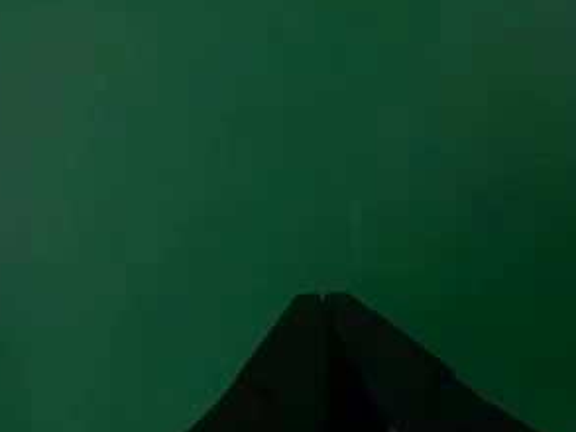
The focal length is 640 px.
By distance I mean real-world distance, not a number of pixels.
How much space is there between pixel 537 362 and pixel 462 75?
0.193 feet

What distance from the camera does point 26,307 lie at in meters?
0.166

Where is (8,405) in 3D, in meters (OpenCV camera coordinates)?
(-0.076, 0.051, 0.168)

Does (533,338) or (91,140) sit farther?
(91,140)

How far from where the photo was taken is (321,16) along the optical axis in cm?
14.2

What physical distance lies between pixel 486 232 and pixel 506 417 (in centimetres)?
6.8

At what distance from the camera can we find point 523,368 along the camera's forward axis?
0.414 feet

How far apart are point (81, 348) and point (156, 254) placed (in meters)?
0.033

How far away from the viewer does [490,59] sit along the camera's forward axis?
130 mm

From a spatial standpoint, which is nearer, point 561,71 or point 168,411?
point 561,71

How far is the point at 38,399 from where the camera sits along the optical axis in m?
0.165

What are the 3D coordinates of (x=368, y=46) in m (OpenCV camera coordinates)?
(0.017, -0.037, 0.138)

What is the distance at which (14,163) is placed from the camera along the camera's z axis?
16.9cm

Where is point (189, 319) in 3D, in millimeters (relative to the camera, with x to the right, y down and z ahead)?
(-24, 25, 151)

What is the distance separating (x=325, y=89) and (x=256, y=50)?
0.019 meters

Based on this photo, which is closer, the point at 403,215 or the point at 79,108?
the point at 403,215

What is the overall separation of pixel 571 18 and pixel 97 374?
5.26 inches

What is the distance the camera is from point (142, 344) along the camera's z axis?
15.5 cm

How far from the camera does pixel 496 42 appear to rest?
13.0cm

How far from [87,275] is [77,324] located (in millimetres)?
13

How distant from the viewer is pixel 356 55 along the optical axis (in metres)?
0.139
